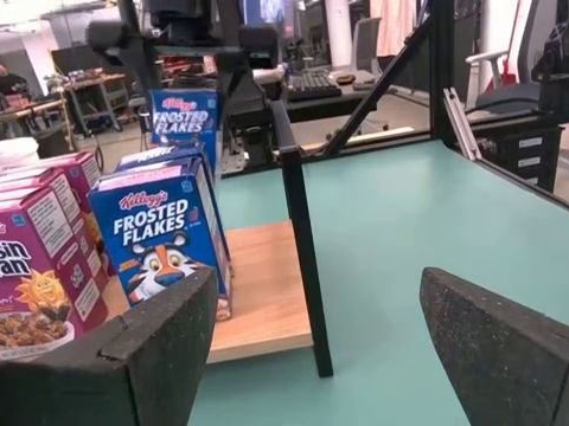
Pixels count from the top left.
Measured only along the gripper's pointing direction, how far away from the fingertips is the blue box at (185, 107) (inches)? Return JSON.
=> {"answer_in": 11.9}
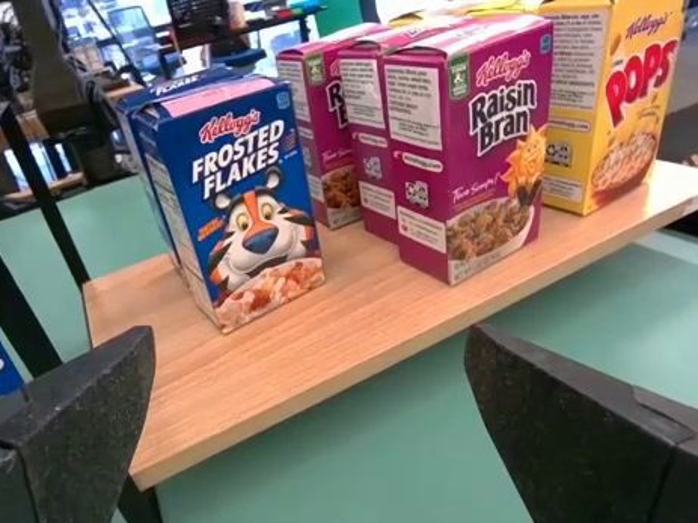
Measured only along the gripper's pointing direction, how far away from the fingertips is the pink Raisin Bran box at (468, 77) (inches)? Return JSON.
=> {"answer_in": 5.4}
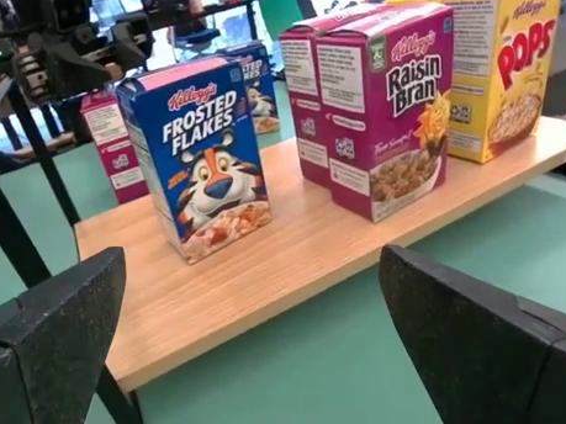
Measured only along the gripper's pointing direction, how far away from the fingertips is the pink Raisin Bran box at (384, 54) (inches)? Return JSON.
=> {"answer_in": 5.3}
